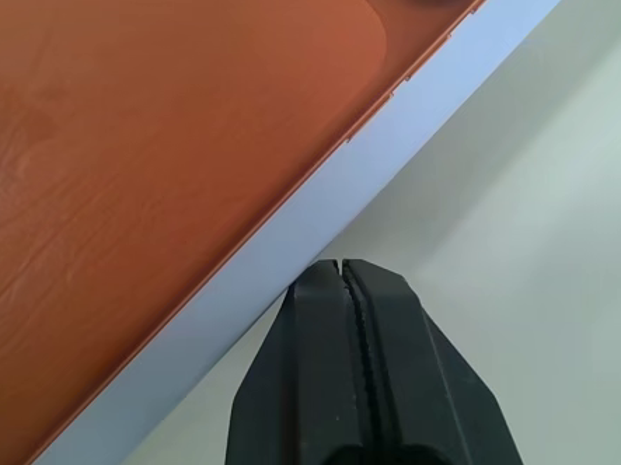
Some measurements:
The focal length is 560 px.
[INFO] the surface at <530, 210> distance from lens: 13.3cm
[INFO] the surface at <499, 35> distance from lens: 9.4cm
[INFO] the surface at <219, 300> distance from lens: 8.3cm
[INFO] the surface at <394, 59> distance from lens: 9.2cm
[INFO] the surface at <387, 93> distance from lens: 9.0cm
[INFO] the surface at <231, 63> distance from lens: 9.1cm
